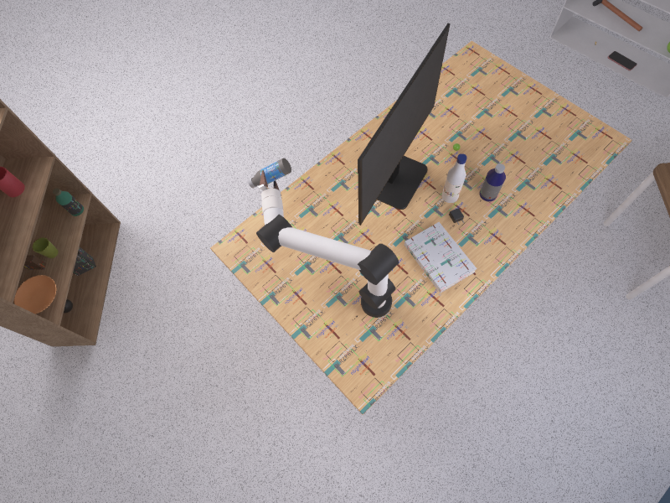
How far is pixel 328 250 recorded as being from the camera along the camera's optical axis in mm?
1265

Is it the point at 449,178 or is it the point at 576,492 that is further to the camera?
the point at 576,492

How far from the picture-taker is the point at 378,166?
54.91 inches

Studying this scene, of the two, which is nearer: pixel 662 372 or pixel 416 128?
pixel 416 128

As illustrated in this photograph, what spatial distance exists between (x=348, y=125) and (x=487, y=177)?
3.994ft

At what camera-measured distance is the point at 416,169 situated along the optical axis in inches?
68.20

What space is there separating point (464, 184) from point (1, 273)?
1.728 m

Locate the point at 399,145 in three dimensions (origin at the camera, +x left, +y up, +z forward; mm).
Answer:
(-213, 348, 1514)

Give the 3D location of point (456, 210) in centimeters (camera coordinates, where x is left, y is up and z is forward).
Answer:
(-43.1, 14.4, 163.1)

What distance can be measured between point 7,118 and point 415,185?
59.89 inches

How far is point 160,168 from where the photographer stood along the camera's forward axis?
8.392ft

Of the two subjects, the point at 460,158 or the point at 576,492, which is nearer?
the point at 460,158

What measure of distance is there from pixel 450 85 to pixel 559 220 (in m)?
0.910

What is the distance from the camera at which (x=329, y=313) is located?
1520mm

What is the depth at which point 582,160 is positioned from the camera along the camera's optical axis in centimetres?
172.1

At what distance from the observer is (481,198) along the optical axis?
167.2cm

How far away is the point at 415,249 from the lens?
1573mm
